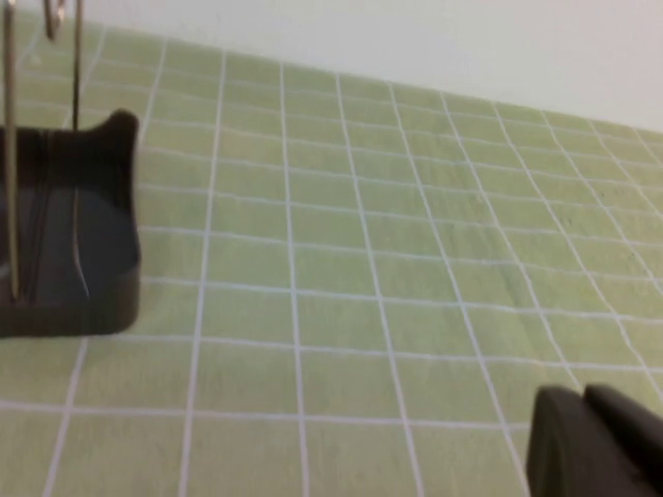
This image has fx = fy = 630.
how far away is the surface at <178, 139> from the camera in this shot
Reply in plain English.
18.7 in, roughly.
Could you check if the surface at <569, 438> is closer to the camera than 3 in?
no
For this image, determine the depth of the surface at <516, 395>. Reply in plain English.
13.7 in, roughly.
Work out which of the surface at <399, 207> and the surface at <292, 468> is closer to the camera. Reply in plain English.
The surface at <292, 468> is nearer the lens.
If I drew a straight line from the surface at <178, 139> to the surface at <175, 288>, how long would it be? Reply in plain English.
Just about 6.5 in.
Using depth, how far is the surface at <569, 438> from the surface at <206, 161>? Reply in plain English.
I'd say 15.8 in.
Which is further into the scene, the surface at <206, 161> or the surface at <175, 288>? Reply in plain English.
The surface at <206, 161> is the farther one.
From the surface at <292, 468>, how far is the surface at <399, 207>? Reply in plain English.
It's about 9.4 in.
